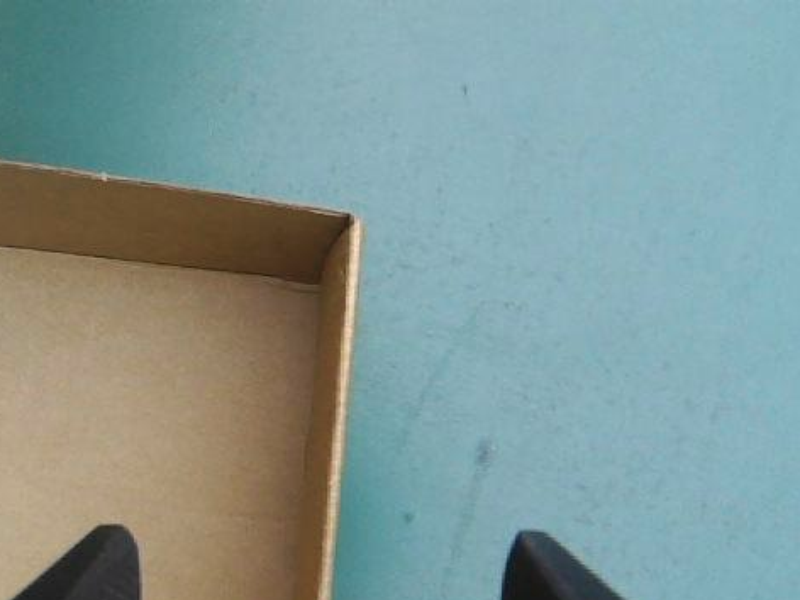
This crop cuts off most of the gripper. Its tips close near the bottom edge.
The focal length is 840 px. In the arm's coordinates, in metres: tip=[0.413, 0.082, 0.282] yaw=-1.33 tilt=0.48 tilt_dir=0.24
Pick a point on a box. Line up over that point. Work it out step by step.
Box: pixel (26, 355)
Spot straight below the gripper: (312, 513)
Offset right in the image ≈ -0.108 m
Offset up in the image ≈ 0.056 m
Image right, in the arm's axes = (cos(yaw), sin(yaw)) = (cos(-1.33), sin(-1.33)) = (0.238, -0.971)
Image up, in the arm's axes = (-sin(yaw), cos(yaw)) = (0.971, 0.238)
Move = offset right * image right + offset up * image up = -0.108 * (0.238, -0.971) + 0.056 * (0.971, 0.238) = (0.029, 0.118) m
New position = tip + move = (0.413, 0.082) + (0.029, 0.118) = (0.442, 0.200) m
Distance to move = sqrt(0.029^2 + 0.118^2) = 0.122 m
Already lined up (within 0.02 m)? 0.122 >= 0.02, so no
